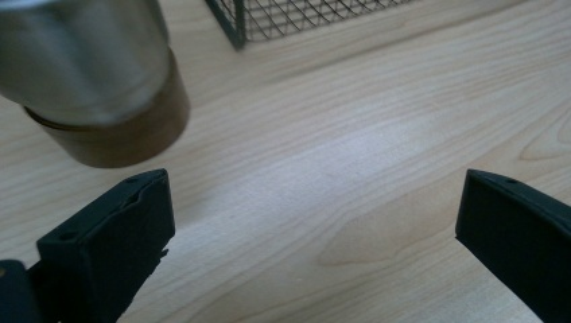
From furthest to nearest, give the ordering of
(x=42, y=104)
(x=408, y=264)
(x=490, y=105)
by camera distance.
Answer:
(x=490, y=105), (x=408, y=264), (x=42, y=104)

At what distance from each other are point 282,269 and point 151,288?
54 millimetres

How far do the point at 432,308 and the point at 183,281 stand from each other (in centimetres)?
10.4

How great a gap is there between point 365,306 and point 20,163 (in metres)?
0.179

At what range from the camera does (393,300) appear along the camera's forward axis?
0.121 m

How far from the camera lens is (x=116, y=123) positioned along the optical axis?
0.125m

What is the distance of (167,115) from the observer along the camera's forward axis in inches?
5.70

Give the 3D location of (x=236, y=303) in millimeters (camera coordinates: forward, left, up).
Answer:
(118, 20, -57)

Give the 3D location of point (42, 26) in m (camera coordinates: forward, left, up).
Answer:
(0.084, 0.070, 0.039)

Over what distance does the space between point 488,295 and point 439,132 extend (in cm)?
8.7

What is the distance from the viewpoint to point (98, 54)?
0.099 m

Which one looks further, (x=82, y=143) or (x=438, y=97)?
(x=438, y=97)

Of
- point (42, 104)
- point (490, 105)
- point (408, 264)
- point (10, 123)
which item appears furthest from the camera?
point (490, 105)

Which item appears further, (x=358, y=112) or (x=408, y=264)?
(x=358, y=112)

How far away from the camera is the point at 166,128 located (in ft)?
0.486

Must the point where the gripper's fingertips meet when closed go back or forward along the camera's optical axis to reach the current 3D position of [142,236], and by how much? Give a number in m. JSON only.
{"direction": "back", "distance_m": 0.043}

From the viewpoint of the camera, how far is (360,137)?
165mm

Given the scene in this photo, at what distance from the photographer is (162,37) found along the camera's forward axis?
0.124m

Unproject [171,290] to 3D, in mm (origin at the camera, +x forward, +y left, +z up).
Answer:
(120, 47, -53)

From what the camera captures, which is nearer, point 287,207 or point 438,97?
point 287,207

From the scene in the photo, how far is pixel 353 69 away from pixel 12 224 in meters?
0.201

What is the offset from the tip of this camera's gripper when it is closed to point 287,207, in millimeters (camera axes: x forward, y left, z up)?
(27, 9, -15)

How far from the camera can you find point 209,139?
16.0 centimetres

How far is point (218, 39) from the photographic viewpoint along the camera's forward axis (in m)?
0.206

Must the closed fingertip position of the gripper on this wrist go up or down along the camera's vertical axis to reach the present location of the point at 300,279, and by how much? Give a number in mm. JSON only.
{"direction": "down", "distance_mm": 42}

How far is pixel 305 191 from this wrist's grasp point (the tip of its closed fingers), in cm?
3.3

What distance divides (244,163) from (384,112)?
90 mm
